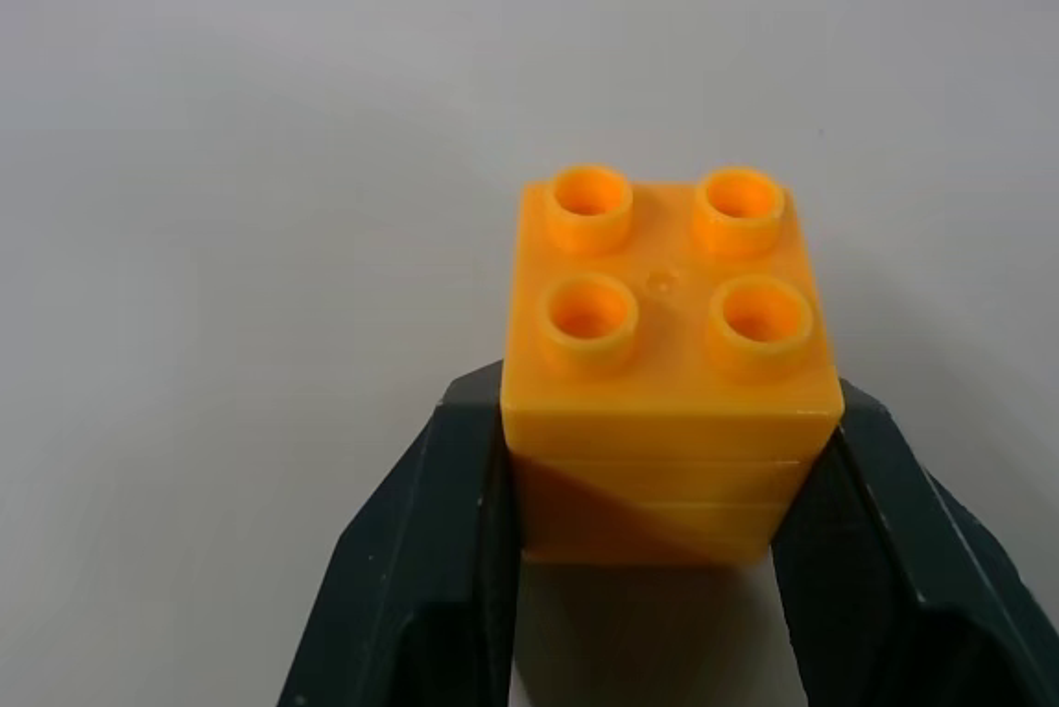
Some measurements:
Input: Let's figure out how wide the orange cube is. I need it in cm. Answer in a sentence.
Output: Edge to edge, the orange cube spans 3 centimeters.
